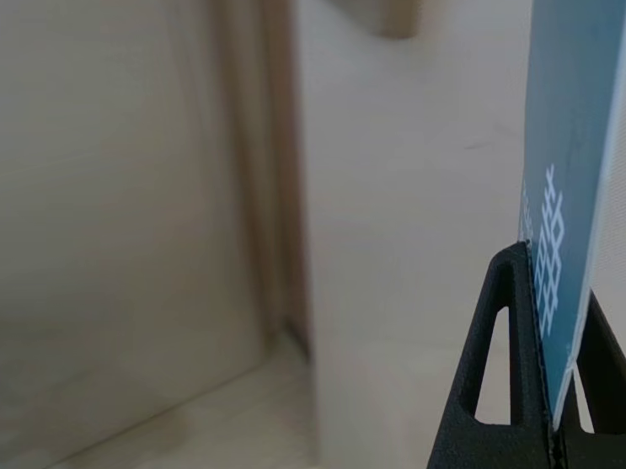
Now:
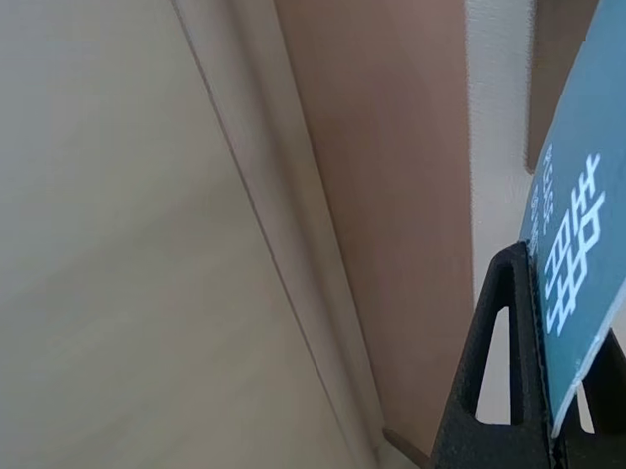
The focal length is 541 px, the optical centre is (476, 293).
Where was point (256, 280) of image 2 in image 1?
[164, 127]
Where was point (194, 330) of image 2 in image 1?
[95, 149]
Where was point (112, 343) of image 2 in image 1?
[14, 131]
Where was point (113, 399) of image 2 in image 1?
[6, 181]
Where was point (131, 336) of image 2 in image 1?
[33, 131]
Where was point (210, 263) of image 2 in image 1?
[121, 95]
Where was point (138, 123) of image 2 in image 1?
out of view
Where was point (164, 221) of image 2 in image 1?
[83, 41]
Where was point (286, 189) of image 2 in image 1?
[206, 55]
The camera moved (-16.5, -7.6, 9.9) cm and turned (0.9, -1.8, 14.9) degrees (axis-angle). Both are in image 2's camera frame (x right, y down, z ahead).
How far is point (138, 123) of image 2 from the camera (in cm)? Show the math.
Same point in image 1: out of view, so can't triangulate
Depth ≈ 40.1 cm
